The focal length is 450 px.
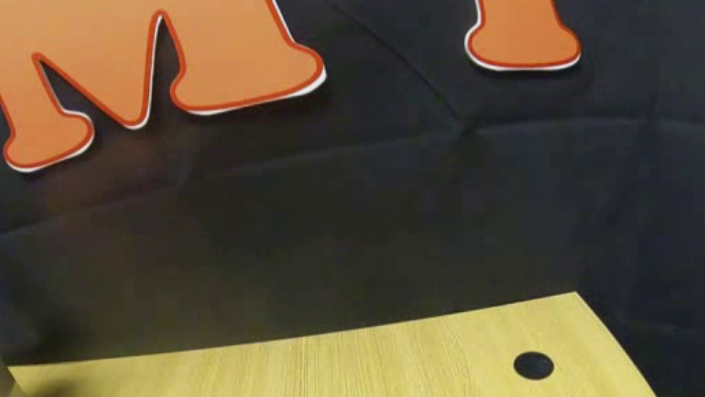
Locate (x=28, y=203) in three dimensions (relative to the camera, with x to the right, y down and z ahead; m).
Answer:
(-0.418, -0.015, 0.473)

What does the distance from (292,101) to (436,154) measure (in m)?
0.19

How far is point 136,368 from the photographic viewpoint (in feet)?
2.06

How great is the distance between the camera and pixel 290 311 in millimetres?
634

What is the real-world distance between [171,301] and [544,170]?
1.897 feet

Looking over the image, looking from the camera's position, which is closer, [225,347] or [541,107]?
[541,107]

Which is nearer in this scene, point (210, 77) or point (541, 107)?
point (210, 77)

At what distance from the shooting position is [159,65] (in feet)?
1.43

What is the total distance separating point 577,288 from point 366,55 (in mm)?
547

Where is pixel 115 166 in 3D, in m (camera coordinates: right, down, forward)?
(-0.276, -0.055, 0.478)

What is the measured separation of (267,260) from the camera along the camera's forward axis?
583 millimetres

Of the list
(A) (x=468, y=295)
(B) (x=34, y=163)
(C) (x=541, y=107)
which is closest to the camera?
(B) (x=34, y=163)

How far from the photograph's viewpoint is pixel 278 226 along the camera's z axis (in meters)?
0.56

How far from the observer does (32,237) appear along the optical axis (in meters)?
0.50

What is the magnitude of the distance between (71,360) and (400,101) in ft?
2.37

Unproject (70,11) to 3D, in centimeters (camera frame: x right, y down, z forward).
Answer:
(-27.3, -26.0, 38.2)

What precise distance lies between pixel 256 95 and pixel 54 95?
23.4 centimetres

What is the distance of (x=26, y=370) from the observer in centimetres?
61.6

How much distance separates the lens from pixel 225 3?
16.50 inches

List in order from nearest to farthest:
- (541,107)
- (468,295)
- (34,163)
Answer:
(34,163)
(541,107)
(468,295)

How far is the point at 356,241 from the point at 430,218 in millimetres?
107

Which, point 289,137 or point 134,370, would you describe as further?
point 134,370

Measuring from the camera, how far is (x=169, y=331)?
611 mm
